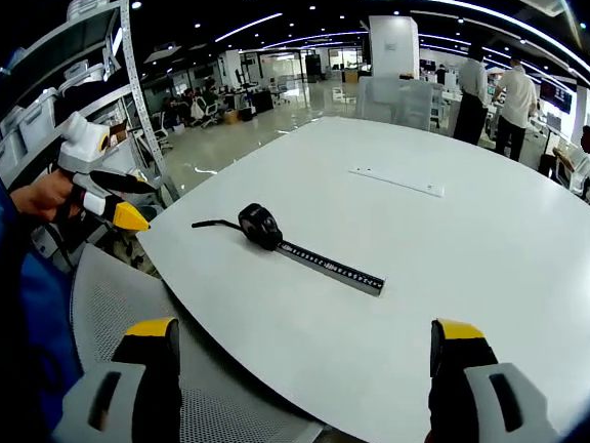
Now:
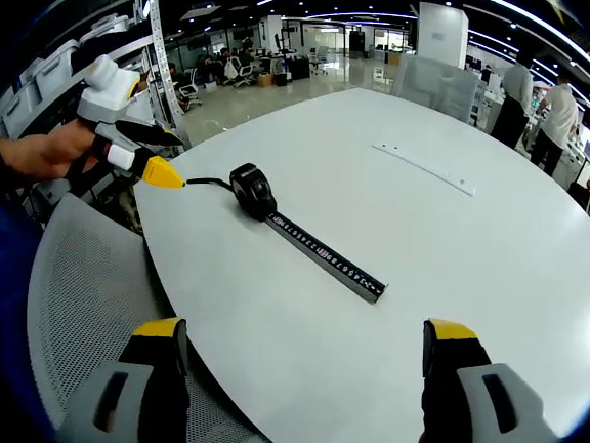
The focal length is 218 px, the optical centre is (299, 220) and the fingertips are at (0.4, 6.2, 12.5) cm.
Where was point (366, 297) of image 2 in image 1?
[371, 292]
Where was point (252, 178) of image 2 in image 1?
[261, 216]
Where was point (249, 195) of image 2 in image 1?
[259, 230]
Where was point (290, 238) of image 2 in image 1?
[299, 259]
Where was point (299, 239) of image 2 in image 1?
[308, 259]
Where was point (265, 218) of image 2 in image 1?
[275, 247]
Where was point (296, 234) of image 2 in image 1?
[304, 255]
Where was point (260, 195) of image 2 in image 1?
[269, 228]
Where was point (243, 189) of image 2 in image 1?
[254, 225]
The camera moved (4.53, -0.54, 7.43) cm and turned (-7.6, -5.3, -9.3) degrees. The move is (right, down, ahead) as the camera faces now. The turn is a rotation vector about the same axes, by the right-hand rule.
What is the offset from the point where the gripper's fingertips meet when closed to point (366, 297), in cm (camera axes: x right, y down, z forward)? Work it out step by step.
Same point in image 1: (371, 292)
Lens distortion: too large to triangulate
Depth by eye ~ 26.3 cm
Right of the camera ~ 8.8 cm
Down from the camera ~ 10.0 cm
Offset = (right, down, depth) - fingertips = (8.8, 10.0, 26.3) - (0.4, 6.2, 12.5) = (8.4, 3.8, 13.8) cm
Between the fingers? no
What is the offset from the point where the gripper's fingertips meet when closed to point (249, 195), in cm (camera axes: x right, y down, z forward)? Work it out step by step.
Same point in image 1: (259, 230)
Lens distortion: small
Without the rotation = (259, 230) rotated by (7.6, 5.3, 9.3) degrees = (281, 196)
Shift in x = 281 - 249 = 32 px
Pixels from centre = 281 - 299 = -18 px
Depth = (focal length * move right - pixels from centre * move ahead) / shift = (218 * 4.53 - (-18) * 7.43) / 32 = (987.54 - (-133.74)) / 32 = 1121.28 / 32 = 35.0 cm
Right of the camera ~ -8.2 cm
Down from the camera ~ -4.2 cm
Offset = (right, down, depth) - fingertips = (-8.2, -4.2, 35.0) - (0.4, 6.2, 12.5) = (-8.6, -10.4, 22.5) cm
Between the fingers? no
